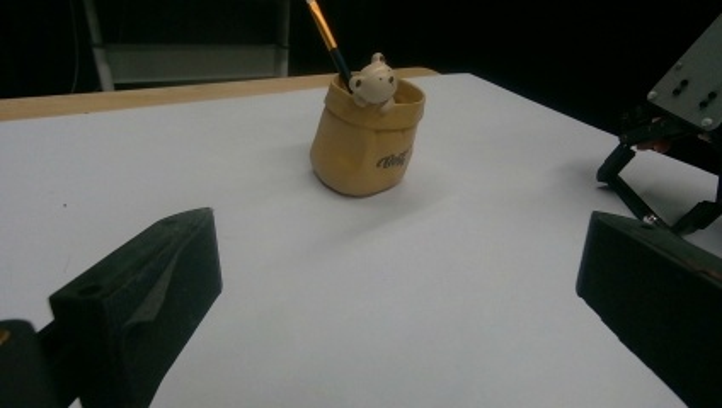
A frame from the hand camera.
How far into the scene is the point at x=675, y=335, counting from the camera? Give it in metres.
~0.066 metres
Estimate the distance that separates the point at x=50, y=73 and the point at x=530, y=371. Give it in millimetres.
~1879 millimetres
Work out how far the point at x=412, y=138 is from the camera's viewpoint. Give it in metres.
~0.294 metres
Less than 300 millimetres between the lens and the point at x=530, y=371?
Yes
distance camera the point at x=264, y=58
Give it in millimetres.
~1769 millimetres
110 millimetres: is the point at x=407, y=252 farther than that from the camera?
Yes
